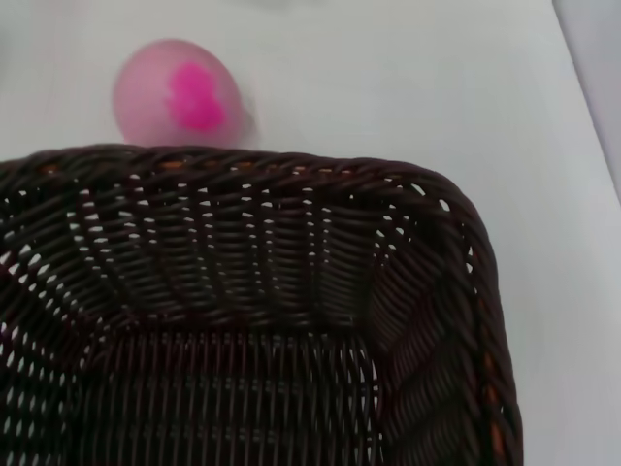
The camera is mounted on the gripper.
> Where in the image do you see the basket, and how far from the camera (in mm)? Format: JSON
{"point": [252, 320], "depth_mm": 342}
